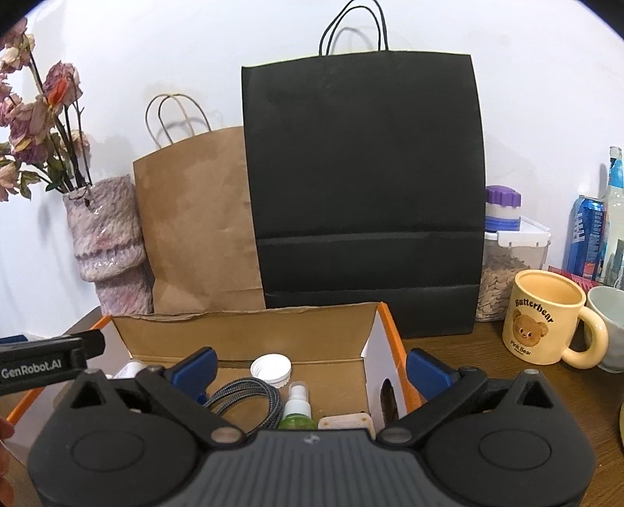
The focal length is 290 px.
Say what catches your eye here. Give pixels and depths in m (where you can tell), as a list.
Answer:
- braided cable (242, 394)
- green spray bottle (297, 410): 0.213 m
- open cardboard box (250, 332): 0.295 m
- white cap (271, 370): 0.278 m

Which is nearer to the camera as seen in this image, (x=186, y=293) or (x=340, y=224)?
(x=340, y=224)

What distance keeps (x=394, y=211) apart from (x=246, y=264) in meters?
0.196

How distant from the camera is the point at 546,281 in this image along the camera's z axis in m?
0.272

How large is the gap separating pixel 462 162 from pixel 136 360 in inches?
17.65

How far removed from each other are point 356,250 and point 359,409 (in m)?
0.161

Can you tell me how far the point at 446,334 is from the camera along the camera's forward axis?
12.68 inches

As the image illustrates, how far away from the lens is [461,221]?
27.2 cm

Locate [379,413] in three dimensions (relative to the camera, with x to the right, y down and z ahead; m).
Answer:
(0.052, 0.104, 0.209)

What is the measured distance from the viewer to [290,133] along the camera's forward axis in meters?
0.268

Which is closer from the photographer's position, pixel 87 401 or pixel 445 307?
pixel 87 401

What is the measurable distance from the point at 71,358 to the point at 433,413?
17.7 centimetres

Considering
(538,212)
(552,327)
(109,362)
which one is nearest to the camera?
(552,327)

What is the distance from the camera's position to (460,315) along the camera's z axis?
1.019 feet

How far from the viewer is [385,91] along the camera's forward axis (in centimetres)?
23.7

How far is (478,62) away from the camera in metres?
0.279

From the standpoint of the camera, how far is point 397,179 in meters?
0.269

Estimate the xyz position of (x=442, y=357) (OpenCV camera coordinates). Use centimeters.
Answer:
(14.2, 8.3, 28.9)
